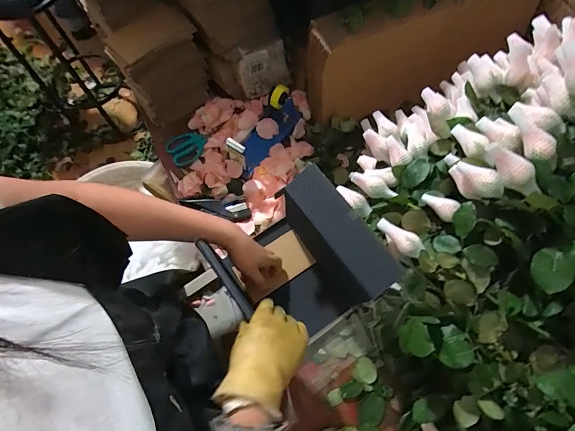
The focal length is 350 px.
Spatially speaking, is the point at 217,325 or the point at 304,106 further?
the point at 304,106

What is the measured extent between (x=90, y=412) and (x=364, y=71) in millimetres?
761

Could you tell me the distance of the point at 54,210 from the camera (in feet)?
0.871

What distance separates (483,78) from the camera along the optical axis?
54.6cm

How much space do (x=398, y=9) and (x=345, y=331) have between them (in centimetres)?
61.6

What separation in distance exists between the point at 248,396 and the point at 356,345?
30.3cm

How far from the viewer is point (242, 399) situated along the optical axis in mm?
383

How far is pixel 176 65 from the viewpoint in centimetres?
69.0

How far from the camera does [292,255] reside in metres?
0.682

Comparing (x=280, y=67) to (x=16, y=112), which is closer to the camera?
(x=280, y=67)

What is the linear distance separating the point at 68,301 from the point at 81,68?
191.6cm

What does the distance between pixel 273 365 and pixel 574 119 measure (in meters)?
0.467

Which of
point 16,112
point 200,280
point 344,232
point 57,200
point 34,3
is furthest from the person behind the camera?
point 16,112

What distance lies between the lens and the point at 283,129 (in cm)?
76.4

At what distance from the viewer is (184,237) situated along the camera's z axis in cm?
52.5

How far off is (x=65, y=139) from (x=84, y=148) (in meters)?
0.089

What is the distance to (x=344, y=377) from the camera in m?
0.620

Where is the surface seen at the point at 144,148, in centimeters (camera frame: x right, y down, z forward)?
(-69.2, -32.4, 167.3)

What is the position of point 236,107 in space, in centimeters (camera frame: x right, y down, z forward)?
(-11.7, -25.0, 80.3)

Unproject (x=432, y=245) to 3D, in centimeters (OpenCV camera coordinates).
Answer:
(22.5, 4.6, 53.6)

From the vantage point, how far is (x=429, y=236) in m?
0.550

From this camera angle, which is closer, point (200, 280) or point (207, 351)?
point (207, 351)

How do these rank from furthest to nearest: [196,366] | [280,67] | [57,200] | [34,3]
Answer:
[34,3] → [280,67] → [196,366] → [57,200]
